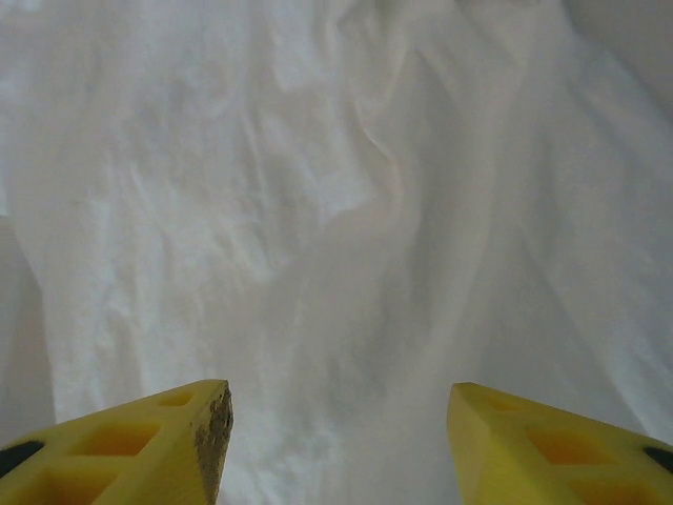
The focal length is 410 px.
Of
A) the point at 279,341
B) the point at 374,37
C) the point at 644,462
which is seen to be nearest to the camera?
the point at 644,462

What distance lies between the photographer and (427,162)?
8.14 inches

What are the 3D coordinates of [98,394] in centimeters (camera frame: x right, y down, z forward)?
(-19.1, 11.5, 33.2)

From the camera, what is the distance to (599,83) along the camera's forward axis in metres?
0.172

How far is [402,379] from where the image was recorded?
0.208 metres

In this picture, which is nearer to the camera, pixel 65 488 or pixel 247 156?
pixel 65 488

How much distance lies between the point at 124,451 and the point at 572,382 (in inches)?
6.72

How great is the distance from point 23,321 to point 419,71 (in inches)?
16.71

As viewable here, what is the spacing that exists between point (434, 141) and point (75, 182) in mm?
321

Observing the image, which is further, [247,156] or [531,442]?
[247,156]

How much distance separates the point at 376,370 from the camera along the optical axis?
0.706 feet

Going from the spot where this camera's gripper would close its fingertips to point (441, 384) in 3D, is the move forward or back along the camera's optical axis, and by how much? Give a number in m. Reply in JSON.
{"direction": "forward", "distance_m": 0.105}

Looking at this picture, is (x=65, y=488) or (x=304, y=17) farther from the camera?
(x=304, y=17)

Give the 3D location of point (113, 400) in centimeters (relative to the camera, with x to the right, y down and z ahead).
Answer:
(-17.4, 11.6, 32.3)

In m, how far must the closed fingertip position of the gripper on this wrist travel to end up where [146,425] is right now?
0.041

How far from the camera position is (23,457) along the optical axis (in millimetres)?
60

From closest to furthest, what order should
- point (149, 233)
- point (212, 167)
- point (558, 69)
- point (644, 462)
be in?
1. point (644, 462)
2. point (558, 69)
3. point (212, 167)
4. point (149, 233)

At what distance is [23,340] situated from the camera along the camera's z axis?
1.300 ft

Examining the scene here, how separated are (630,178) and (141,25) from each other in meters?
0.349

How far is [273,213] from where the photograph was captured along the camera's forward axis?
0.253m

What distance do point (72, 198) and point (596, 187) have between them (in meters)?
0.395

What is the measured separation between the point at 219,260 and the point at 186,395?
19.8cm

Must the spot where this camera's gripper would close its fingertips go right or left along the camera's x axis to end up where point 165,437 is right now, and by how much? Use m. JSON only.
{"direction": "left", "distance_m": 0.029}

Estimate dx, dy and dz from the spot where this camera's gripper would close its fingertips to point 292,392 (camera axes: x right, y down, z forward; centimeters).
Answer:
(-2.6, 4.8, 14.6)

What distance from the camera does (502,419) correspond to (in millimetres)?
73

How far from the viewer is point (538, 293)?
0.590 feet

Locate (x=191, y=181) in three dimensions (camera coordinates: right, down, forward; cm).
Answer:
(-10.0, -5.0, 29.0)
